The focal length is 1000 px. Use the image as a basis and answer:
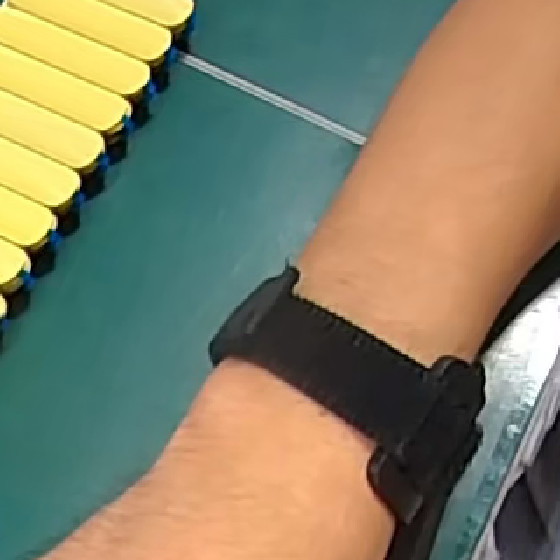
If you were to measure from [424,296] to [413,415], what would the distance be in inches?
1.20

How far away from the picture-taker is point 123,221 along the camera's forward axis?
0.333 meters

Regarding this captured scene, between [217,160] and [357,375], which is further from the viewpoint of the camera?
[217,160]

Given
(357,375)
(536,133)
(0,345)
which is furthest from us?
(0,345)

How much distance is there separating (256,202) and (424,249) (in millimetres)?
103

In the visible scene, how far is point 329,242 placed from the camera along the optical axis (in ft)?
0.827

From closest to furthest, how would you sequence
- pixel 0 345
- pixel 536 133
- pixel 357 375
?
1. pixel 357 375
2. pixel 536 133
3. pixel 0 345

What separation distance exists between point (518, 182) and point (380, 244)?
4.0 cm

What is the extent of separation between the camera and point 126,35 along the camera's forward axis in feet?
1.124

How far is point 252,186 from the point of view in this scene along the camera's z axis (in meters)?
0.334

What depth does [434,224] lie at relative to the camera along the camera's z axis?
24.3 cm

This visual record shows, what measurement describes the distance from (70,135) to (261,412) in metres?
0.142

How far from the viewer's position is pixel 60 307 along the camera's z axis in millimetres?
323

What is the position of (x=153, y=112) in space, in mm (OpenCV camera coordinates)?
(-45, -59, 350)

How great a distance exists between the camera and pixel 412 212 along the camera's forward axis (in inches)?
9.66

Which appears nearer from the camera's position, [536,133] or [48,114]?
[536,133]

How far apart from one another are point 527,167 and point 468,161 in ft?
0.051

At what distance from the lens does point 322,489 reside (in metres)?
0.219

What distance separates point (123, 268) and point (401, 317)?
0.122 m

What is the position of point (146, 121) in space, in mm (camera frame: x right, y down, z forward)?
(-47, -56, 350)

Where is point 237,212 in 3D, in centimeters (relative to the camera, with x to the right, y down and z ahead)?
(-1.4, -2.2, 33.1)

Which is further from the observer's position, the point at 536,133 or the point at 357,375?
the point at 536,133

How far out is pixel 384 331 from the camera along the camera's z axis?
0.233 metres
